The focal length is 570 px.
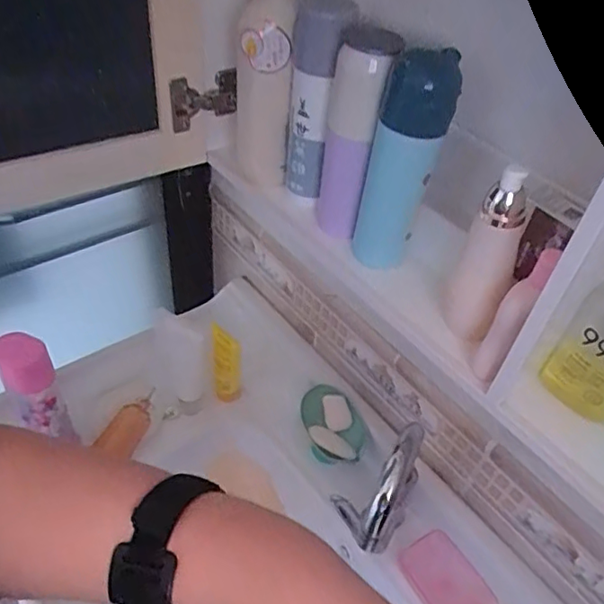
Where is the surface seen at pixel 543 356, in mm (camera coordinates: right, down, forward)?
(193, 43, 451)

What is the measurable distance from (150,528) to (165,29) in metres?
0.396

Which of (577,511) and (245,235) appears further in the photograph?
(245,235)

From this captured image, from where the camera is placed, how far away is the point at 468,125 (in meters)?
0.458

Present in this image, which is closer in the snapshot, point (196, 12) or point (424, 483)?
point (196, 12)

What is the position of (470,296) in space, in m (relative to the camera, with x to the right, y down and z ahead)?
(0.138, -0.005, 0.463)

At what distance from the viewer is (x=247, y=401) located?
0.842 meters

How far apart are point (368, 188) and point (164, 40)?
21.9cm

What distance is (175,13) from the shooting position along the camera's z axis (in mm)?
477

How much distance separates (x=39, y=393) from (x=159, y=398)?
17.1 centimetres

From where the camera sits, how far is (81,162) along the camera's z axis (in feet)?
1.900

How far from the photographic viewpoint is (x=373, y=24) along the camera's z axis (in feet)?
1.496

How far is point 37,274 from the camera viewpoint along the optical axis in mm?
850

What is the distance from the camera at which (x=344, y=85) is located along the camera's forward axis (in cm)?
46.9

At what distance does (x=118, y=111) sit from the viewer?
575mm

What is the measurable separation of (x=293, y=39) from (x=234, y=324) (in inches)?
20.40

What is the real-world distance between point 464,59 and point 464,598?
59.8 cm

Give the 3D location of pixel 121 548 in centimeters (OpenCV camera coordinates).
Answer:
(-9.6, 13.1, 30.0)

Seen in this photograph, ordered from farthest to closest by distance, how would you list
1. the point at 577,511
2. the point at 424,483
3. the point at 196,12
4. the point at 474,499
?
the point at 424,483 > the point at 474,499 > the point at 577,511 > the point at 196,12

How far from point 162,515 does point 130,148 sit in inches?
17.35

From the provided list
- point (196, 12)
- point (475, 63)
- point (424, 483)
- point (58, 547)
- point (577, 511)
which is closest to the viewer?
point (58, 547)

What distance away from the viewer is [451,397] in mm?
665

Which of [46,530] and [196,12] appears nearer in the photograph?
[46,530]
